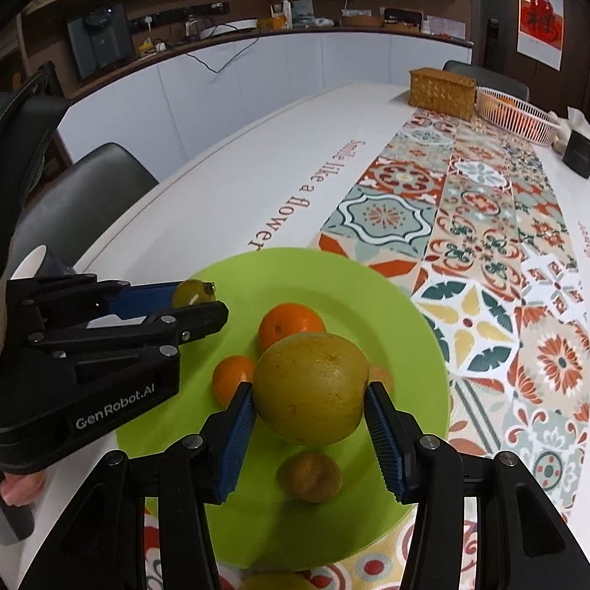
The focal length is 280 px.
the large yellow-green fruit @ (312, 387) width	4.3 cm.
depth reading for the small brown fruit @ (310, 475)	12.0 cm.
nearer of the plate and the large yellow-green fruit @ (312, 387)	The large yellow-green fruit.
